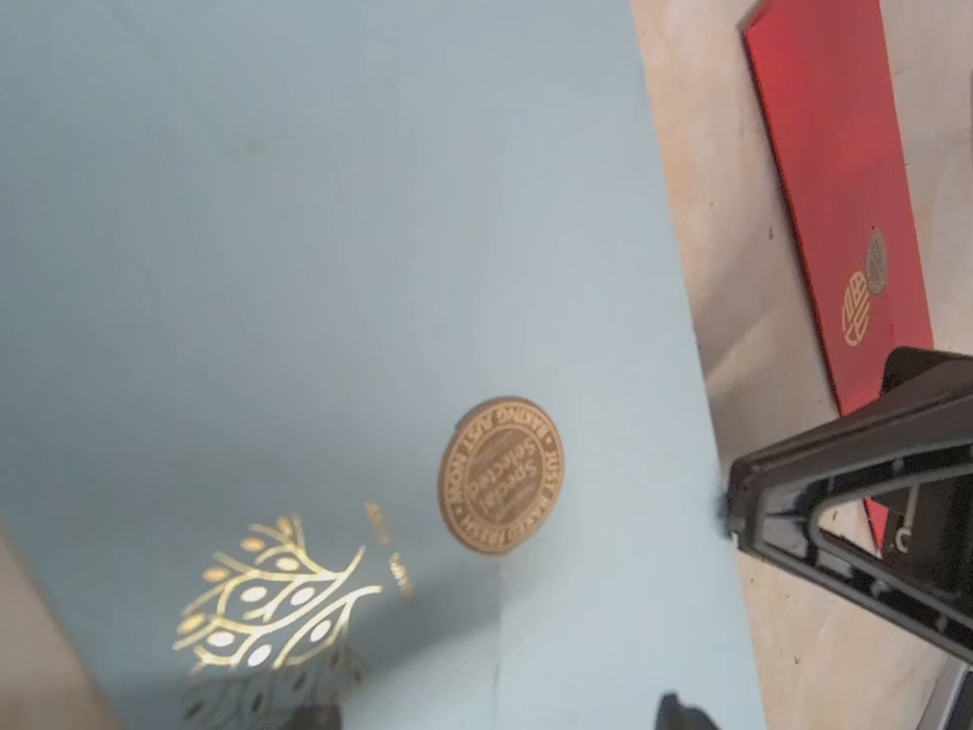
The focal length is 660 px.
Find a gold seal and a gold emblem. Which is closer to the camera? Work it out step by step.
Gold seal: pixel (502, 468), depth ≈ 11.2 cm
Gold emblem: pixel (854, 316), depth ≈ 24.0 cm
Compare the depths: 11.2 < 24.0
Closer: gold seal
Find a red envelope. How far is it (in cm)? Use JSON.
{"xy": [815, 31], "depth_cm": 20.1}
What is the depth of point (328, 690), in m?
0.095
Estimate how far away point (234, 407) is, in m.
0.082
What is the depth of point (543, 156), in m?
0.113
